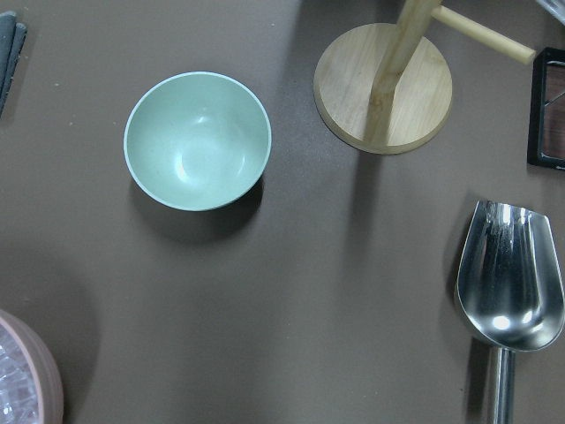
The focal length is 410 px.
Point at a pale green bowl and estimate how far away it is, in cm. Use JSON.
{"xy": [197, 140], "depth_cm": 42.1}
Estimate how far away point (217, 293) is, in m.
0.40
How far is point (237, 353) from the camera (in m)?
0.39
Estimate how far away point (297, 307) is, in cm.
39.5
